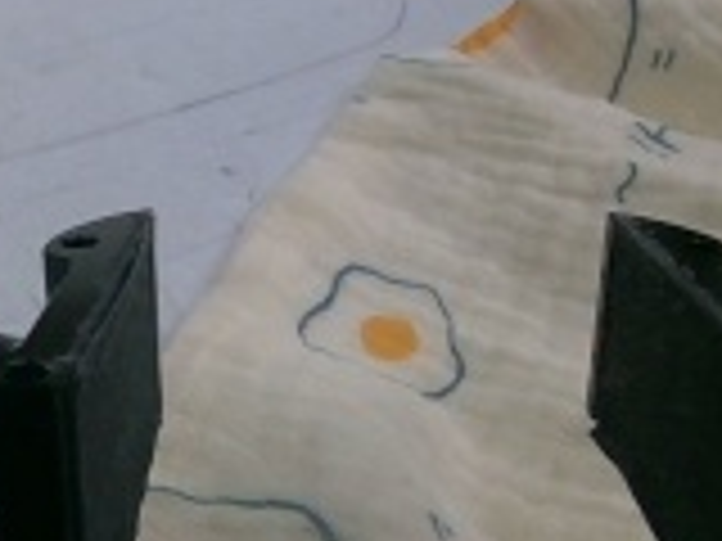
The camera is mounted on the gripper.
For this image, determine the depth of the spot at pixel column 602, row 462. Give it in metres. 0.154
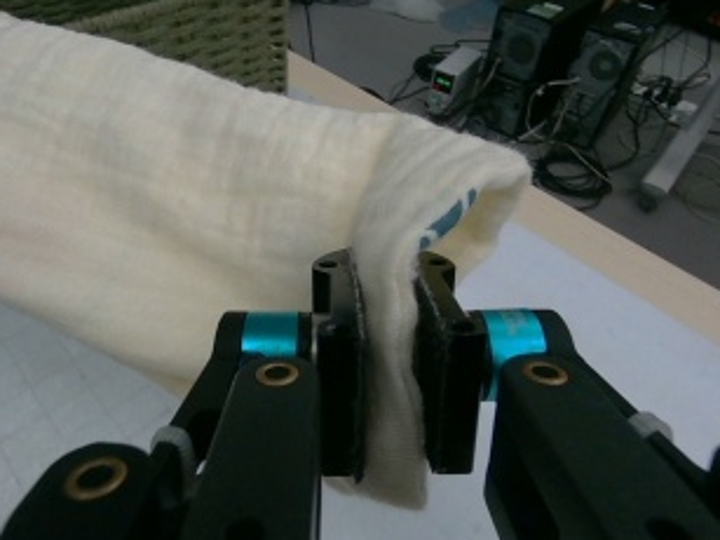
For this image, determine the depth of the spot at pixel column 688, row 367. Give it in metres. 0.304
